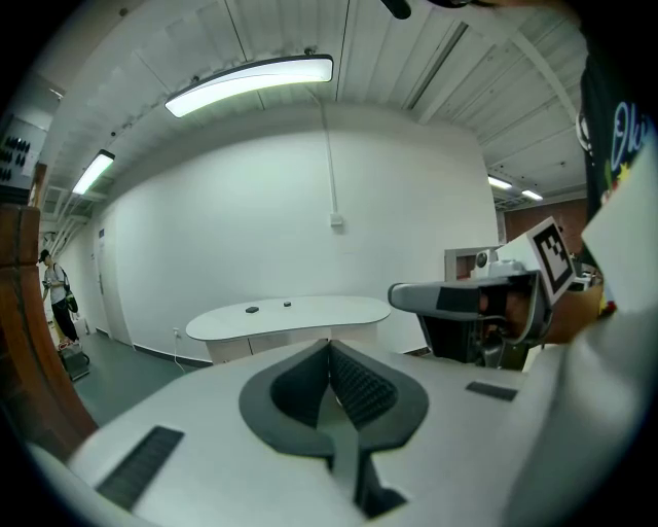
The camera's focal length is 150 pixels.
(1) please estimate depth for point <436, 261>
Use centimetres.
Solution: Around 126.5 centimetres.
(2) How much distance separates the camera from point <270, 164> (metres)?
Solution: Around 1.169 metres.
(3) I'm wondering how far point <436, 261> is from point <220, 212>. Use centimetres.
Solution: Around 199.3 centimetres.
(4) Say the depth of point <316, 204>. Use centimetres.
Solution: Around 120.0 centimetres.
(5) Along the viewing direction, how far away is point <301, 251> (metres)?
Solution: Around 1.212 metres.
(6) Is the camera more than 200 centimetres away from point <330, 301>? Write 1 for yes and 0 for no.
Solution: 0
